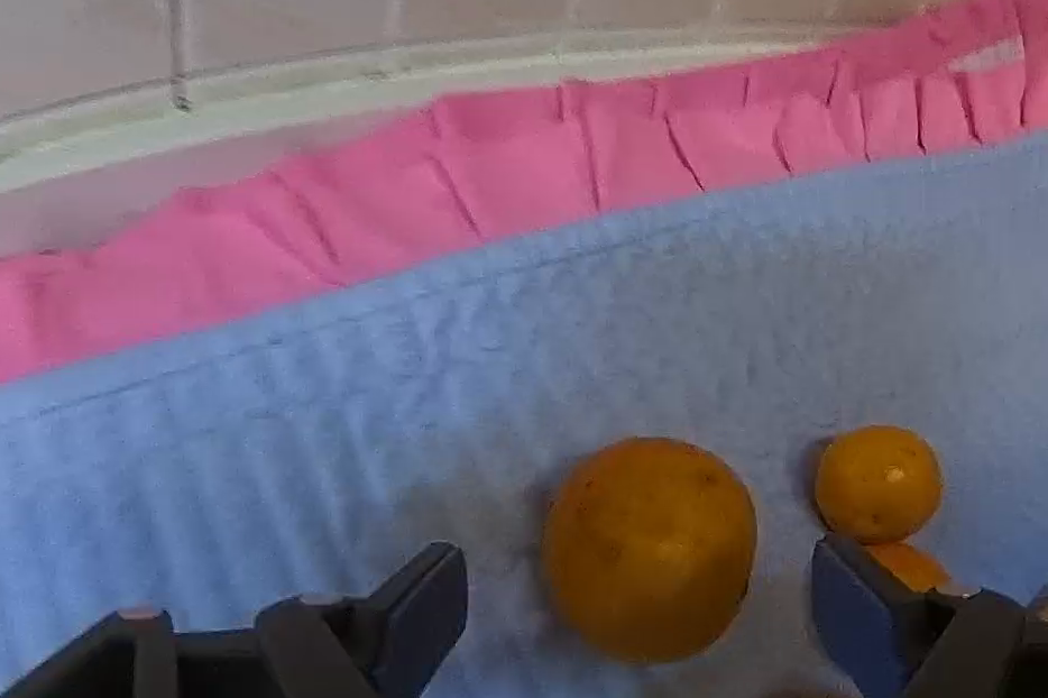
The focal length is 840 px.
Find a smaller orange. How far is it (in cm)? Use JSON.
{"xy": [880, 485], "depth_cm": 23.2}
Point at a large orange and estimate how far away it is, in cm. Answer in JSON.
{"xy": [649, 549], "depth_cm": 17.8}
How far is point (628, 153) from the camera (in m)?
0.31
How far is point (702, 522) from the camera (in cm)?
18.2
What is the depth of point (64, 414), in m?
0.18
